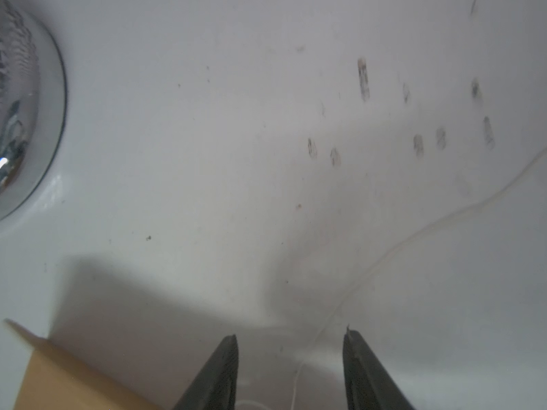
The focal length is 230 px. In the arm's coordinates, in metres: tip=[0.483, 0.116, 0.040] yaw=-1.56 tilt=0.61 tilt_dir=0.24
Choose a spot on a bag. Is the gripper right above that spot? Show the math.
Bag: pixel (56, 373)
Going straight down, the gripper lands at: (286, 325)
Offset right in the picture ≈ -0.133 m
Offset up in the picture ≈ -0.033 m
Picture right, in the arm's axes = (cos(yaw), sin(yaw)) = (cos(-1.56), sin(-1.56)) = (0.011, -1.000)
Picture up, in the arm's axes = (-sin(yaw), cos(yaw)) = (1.000, 0.011)
Move = offset right · picture right + offset up · picture up = -0.133 · (0.011, -1.000) + (-0.033) · (1.000, 0.011) = (-0.034, 0.133) m
Target = tip + move = (0.483, 0.116) + (-0.034, 0.133) = (0.449, 0.249) m
Length of the move = √((-0.034)² + 0.133²) = 0.137 m
Lined up (within 0.02 m)? 0.137 ≥ 0.02, so no
